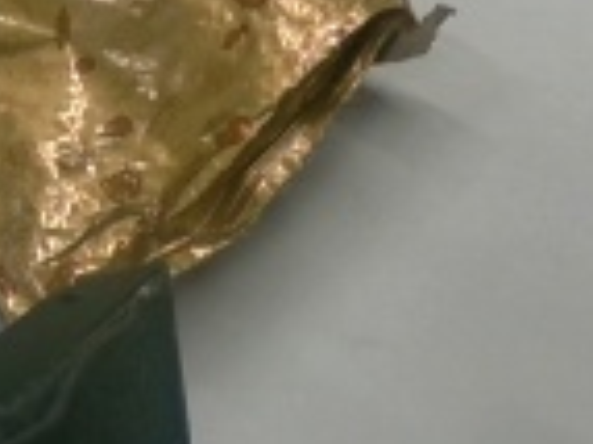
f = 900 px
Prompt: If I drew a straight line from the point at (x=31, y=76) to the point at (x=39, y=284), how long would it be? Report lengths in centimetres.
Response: 3.8

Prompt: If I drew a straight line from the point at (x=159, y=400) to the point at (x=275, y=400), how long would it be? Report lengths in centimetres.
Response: 6.3

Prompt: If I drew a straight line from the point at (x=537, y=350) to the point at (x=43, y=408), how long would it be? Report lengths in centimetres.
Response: 9.7

